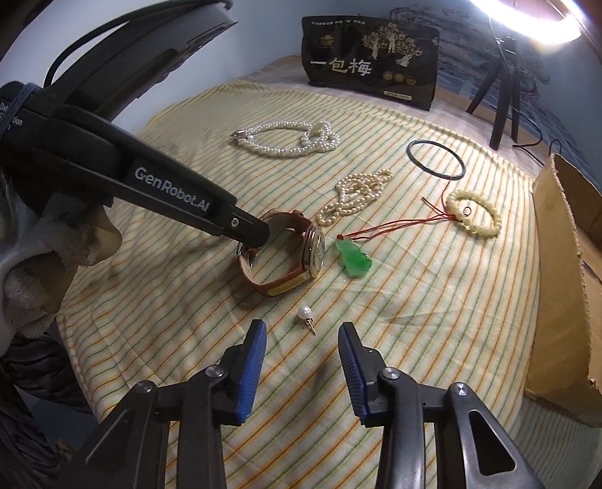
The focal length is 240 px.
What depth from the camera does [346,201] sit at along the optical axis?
0.641ft

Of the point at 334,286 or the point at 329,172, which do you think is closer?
the point at 334,286

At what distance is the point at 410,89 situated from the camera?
303mm

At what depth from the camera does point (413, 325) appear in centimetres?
13.1

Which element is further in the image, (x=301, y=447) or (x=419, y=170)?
(x=419, y=170)

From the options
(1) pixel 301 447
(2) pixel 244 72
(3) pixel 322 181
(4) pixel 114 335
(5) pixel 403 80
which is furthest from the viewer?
(2) pixel 244 72

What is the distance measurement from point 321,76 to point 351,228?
35.3cm

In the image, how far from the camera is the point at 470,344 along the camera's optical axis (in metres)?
0.12

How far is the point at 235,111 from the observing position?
32.8 centimetres

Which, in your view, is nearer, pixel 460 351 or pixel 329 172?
pixel 460 351

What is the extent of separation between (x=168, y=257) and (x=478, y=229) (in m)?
0.26

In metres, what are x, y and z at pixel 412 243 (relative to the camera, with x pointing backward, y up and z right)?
(-0.165, 0.002, 0.082)

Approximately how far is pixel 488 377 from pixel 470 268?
0.262ft

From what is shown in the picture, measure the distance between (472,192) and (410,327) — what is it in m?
0.16

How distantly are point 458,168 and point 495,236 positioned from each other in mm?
95

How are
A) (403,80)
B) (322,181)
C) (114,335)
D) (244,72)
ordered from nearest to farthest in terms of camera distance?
(114,335) < (322,181) < (403,80) < (244,72)

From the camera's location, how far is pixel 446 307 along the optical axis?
5.27 inches

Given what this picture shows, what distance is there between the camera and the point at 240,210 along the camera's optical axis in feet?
0.45

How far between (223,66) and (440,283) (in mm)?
590

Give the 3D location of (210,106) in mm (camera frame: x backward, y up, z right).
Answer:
(-361, 249, -160)

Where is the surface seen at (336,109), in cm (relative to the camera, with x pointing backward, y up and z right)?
(-29.5, 18.6, 4.8)

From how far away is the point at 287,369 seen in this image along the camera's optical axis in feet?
0.41

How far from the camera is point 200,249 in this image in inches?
7.21
